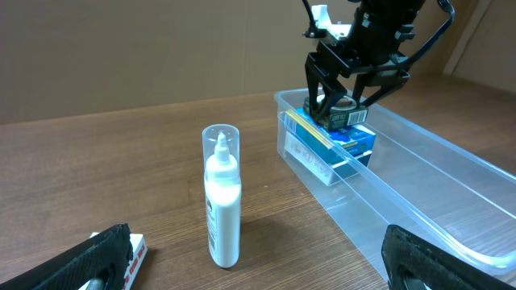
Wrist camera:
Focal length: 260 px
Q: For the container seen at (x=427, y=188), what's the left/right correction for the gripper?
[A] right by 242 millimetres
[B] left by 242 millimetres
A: [A]
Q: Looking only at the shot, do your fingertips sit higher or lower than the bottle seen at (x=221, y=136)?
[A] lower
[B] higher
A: [A]
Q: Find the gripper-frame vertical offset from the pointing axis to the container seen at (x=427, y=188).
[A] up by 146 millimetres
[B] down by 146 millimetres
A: [B]
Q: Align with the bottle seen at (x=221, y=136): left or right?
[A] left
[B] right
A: [A]
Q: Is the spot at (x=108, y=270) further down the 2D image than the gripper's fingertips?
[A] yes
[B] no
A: [A]
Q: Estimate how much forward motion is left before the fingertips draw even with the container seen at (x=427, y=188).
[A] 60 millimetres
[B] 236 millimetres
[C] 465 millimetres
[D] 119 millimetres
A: [B]
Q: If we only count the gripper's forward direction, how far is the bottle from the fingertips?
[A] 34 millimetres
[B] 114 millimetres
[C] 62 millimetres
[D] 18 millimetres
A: [B]
